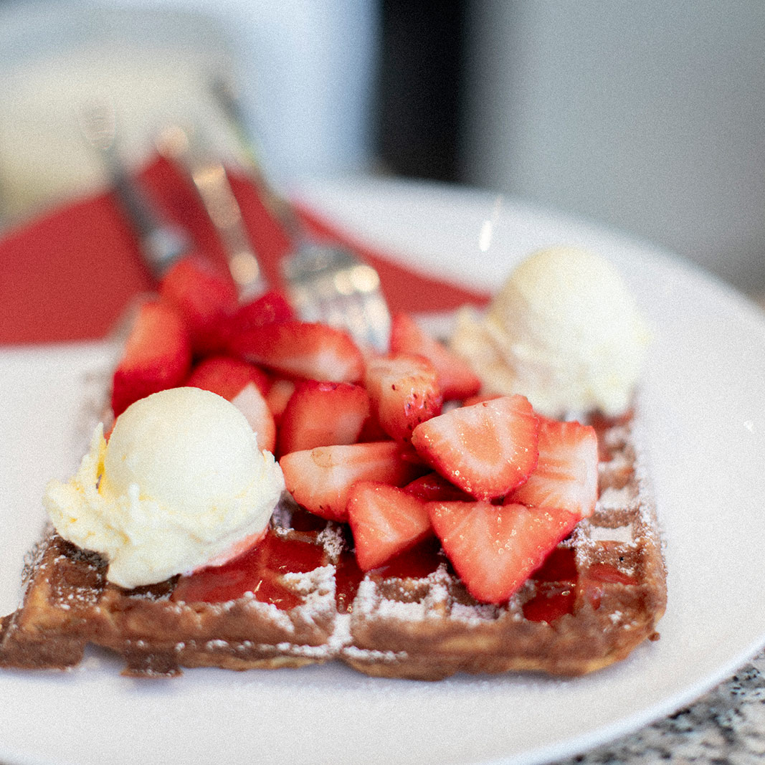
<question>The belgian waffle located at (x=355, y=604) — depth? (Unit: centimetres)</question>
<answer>32.5</answer>
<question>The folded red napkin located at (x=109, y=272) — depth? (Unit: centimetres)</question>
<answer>45.8</answer>
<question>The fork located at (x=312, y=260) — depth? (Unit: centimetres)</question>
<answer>45.4</answer>
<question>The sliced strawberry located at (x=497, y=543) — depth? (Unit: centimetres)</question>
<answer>32.6</answer>
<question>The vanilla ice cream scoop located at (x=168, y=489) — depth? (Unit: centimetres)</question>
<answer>32.3</answer>
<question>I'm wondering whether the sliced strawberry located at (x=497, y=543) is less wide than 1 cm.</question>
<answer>Nope</answer>
